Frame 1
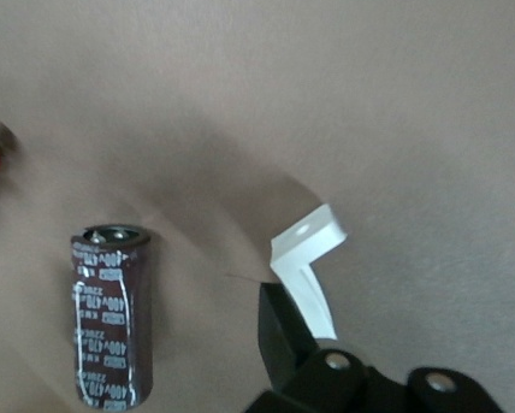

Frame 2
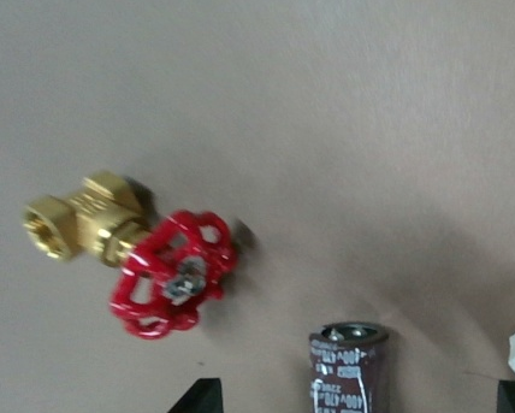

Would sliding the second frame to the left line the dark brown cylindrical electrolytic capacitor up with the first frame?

Yes.

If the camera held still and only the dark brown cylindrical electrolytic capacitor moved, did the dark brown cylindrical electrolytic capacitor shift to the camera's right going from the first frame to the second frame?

Yes.

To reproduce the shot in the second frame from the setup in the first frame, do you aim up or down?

Up.

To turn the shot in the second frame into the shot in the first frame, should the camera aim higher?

No.

